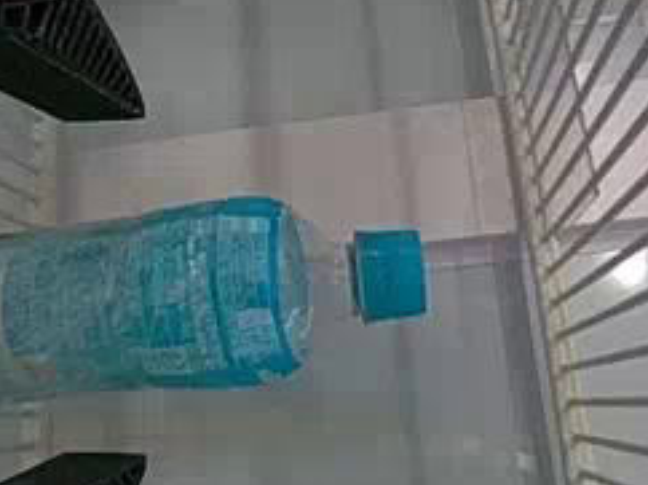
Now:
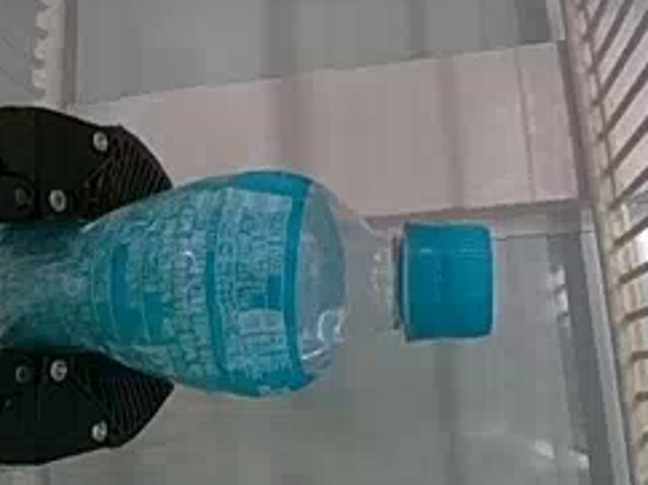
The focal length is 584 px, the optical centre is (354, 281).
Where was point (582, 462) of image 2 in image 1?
[528, 462]
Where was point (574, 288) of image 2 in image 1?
[517, 310]
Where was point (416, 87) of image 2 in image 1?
[378, 137]
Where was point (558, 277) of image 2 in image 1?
[503, 301]
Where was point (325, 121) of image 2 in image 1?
[298, 166]
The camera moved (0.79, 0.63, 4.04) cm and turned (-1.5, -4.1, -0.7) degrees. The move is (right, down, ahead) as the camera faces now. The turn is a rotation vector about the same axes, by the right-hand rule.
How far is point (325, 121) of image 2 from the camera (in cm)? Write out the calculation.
Match in image 1: (298, 166)
Lens distortion: small
Without the rotation = (298, 166) rotated by (1.5, 4.1, 0.7) degrees = (341, 150)
Parallax in y = 150 - 121 = 29 px
Pixels from centre = 150 - 281 = -131 px
Depth = (focal length * move down - pixels from centre * move ahead) / parallax = (584 * 0.63 - (-131) * 4.04) / 29 = (367.92 - (-529.24)) / 29 = 897.16 / 29 = 30.9 cm
